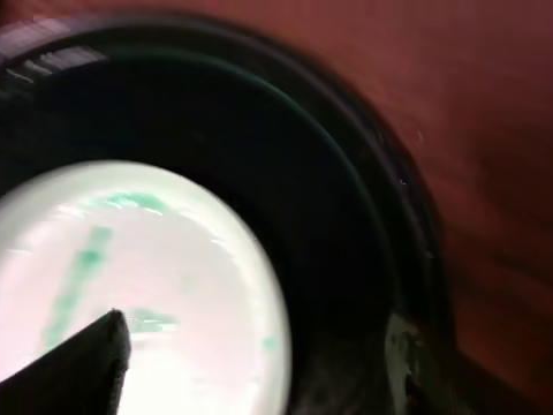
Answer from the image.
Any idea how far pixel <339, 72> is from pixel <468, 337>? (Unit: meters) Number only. 0.156
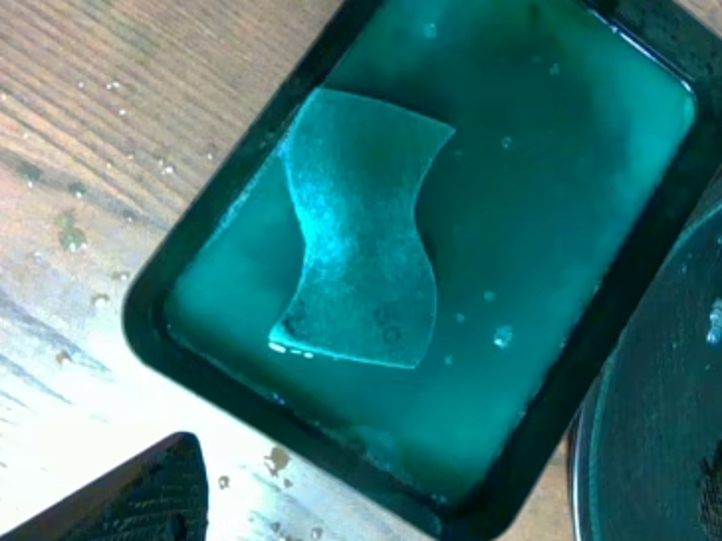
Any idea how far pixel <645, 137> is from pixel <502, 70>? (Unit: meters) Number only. 0.085
